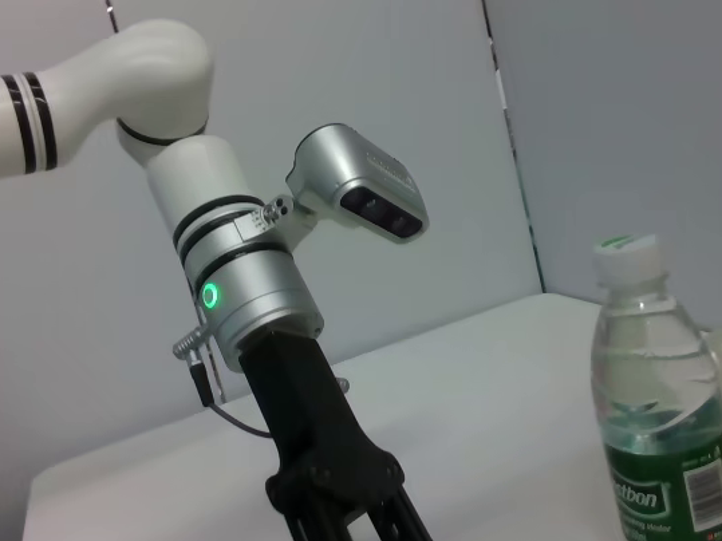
Width of the bottle cap please. (Unit: centimeters) 3.0 cm
Quick one: depth of the bottle cap? (Unit: centimeters) 38.1 cm
